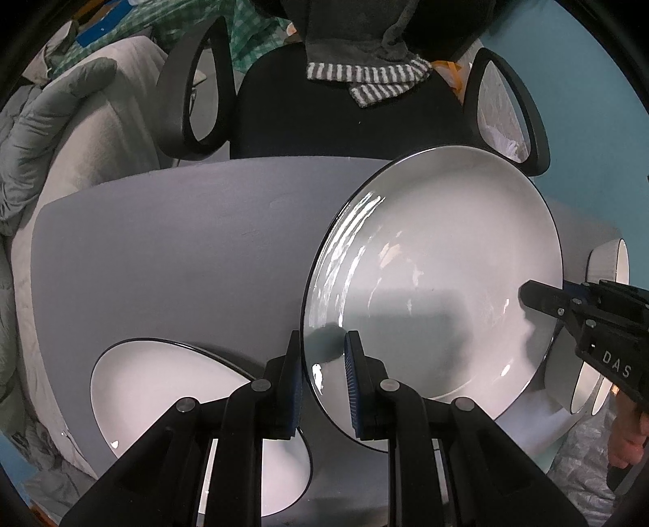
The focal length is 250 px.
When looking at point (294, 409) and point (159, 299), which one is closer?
point (294, 409)

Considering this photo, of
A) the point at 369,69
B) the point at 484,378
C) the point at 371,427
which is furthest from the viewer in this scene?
the point at 369,69

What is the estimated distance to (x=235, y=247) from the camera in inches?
5.96

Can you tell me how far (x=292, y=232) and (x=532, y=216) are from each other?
16.1 cm

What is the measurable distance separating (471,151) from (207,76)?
1219 mm

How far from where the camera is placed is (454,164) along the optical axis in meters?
0.115

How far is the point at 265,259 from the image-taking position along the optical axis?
154 millimetres

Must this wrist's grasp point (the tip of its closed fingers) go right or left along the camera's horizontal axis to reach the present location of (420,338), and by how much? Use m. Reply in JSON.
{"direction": "right", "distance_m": 0.060}

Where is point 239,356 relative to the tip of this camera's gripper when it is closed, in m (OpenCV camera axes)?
(-0.056, 0.021, 0.024)

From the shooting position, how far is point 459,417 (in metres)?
0.060

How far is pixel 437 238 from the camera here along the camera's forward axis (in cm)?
13.6

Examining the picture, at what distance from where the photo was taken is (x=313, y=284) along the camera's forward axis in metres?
0.116

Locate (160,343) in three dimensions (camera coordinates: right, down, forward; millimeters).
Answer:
(-92, 39, 115)

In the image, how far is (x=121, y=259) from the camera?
0.141 metres

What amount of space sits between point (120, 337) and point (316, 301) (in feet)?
0.533

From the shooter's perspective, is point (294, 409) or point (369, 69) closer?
point (294, 409)

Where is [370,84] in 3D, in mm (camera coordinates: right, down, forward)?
(89, -361, 368)

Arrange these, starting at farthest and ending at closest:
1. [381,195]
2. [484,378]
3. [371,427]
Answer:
[484,378], [381,195], [371,427]

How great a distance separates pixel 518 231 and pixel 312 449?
0.726 ft

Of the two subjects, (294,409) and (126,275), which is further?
(126,275)

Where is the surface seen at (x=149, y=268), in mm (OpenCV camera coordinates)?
(-122, -3, 145)

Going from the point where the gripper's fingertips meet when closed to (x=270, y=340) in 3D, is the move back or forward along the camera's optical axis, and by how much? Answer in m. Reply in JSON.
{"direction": "forward", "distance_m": 0.026}

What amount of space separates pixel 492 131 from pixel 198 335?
31.90 inches

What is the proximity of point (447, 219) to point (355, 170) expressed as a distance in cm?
6.8

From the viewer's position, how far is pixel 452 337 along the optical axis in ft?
0.479

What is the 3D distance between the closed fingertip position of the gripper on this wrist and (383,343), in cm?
3.6

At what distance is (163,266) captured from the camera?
0.479 ft
